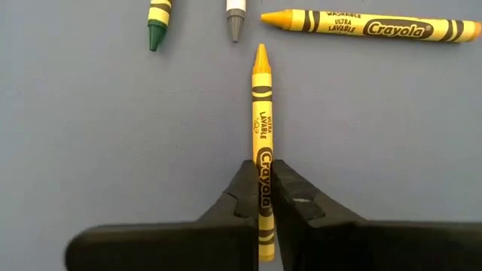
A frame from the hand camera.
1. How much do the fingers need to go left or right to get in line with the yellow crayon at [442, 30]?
Right 2.9 inches.
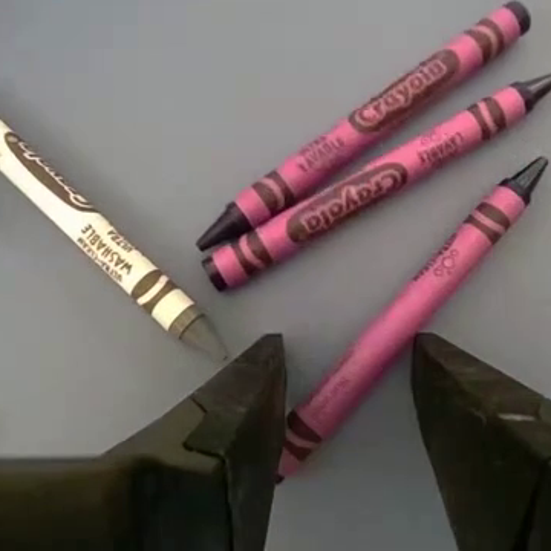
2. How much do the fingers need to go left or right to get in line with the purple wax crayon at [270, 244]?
Left 0.7 inches.
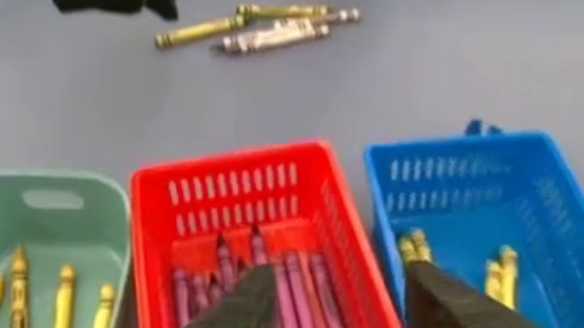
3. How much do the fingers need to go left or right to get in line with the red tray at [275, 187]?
Left 0.7 inches.
